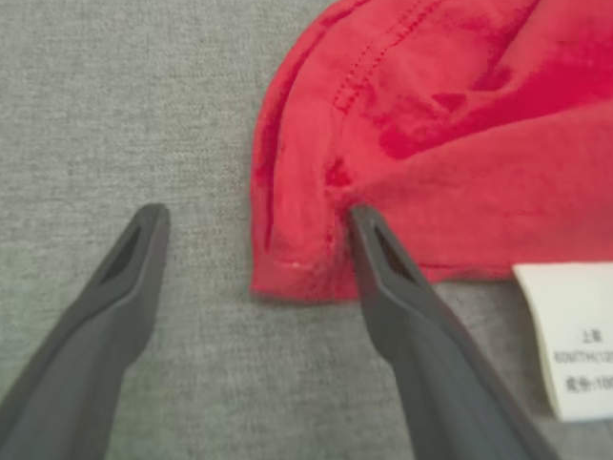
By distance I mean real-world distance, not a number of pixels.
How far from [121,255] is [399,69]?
9.2cm

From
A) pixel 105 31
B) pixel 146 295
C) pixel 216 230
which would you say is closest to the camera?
pixel 146 295

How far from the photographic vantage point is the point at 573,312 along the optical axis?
0.103m

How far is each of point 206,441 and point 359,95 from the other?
92 mm

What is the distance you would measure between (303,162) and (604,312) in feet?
0.241

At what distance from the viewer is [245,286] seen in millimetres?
106

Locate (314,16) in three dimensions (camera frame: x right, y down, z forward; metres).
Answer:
(0.003, -0.070, 0.149)

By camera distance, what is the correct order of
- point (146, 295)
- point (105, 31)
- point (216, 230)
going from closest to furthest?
point (146, 295) → point (216, 230) → point (105, 31)

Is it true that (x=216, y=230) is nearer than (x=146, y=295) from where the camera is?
No

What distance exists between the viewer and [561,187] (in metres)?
0.114

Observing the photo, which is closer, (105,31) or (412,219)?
(412,219)

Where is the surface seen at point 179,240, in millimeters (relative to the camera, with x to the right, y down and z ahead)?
(-30, 2, 108)

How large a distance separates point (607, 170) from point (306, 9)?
0.099 metres

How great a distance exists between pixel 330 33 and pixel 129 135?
0.066m

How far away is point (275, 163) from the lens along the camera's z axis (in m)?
0.115

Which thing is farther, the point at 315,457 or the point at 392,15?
the point at 392,15

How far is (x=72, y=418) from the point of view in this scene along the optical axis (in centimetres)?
6.1

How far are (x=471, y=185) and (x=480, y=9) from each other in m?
0.073

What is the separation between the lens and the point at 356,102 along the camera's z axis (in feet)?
0.414

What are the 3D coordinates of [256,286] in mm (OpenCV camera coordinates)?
(-11, 12, 103)

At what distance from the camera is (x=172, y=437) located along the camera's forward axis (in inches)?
3.65

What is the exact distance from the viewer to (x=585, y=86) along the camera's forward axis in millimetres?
137

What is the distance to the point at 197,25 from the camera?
0.139 meters
